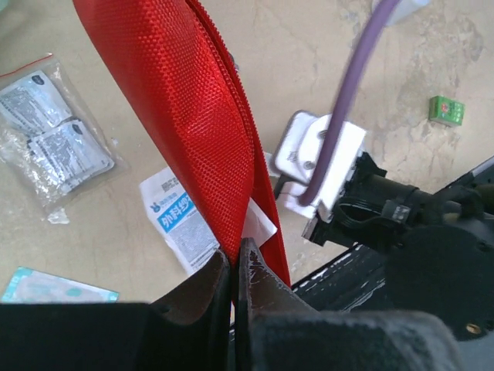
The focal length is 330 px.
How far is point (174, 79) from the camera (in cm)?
9.0
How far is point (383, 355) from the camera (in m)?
0.031
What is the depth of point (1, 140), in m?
0.281
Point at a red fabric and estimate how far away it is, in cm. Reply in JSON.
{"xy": [156, 39], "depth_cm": 8.4}
